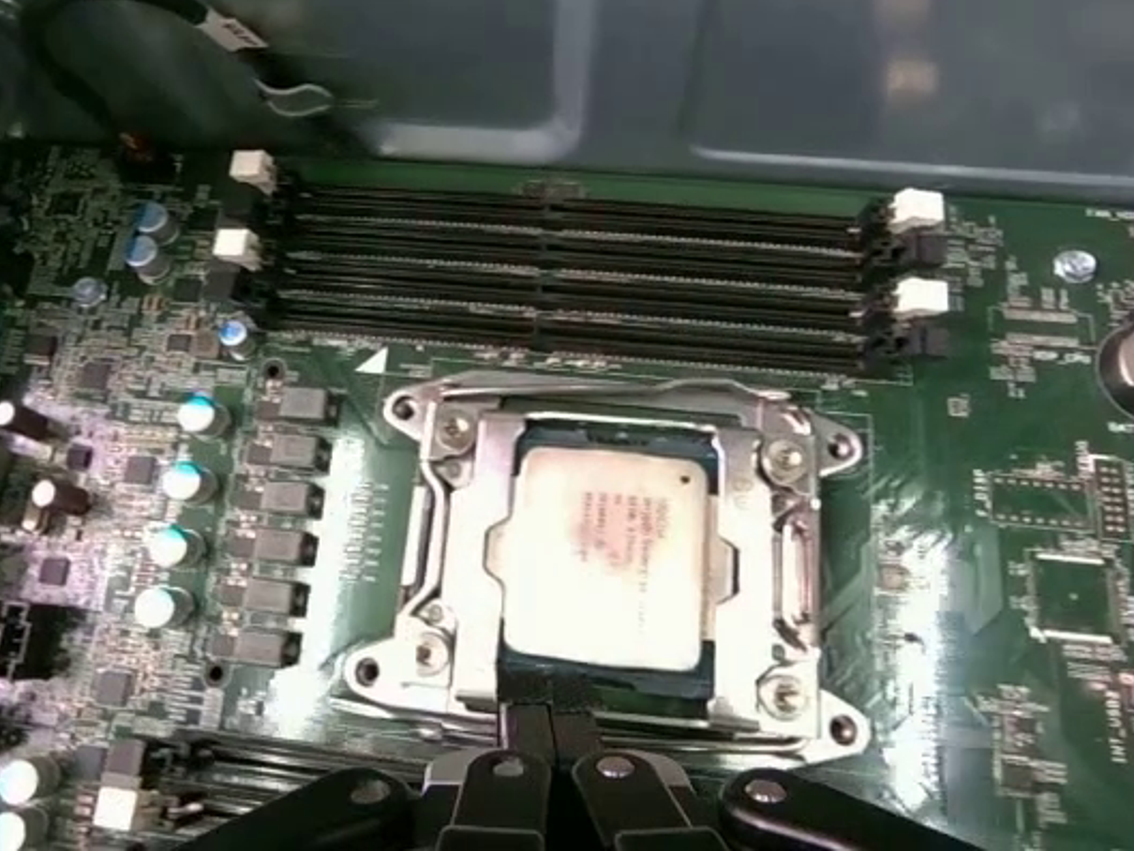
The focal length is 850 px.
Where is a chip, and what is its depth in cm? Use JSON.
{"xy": [597, 556], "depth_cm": 17.1}
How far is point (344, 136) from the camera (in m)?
0.210
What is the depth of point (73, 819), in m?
0.170
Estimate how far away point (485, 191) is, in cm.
20.7
